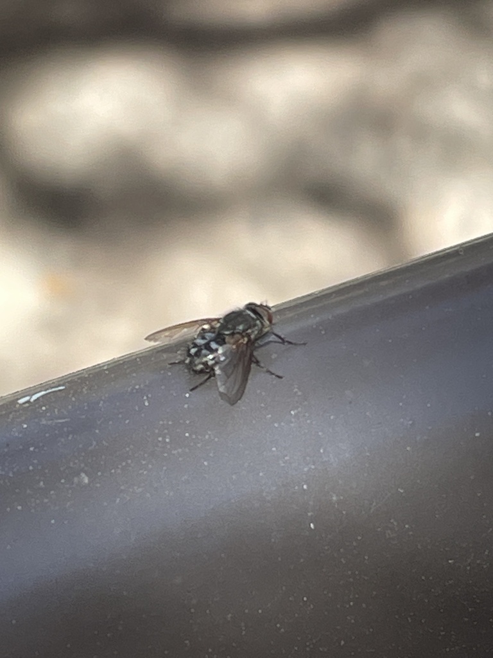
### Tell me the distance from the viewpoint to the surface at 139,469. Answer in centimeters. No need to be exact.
That's 11cm.

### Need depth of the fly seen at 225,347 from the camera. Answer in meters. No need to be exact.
Depth: 0.14m.

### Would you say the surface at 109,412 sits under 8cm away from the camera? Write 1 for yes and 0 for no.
0

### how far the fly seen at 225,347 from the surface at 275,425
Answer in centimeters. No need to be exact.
roughly 2cm

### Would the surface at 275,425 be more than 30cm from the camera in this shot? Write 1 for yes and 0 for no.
0

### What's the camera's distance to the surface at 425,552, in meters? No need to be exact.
Somewhere near 0.11m.

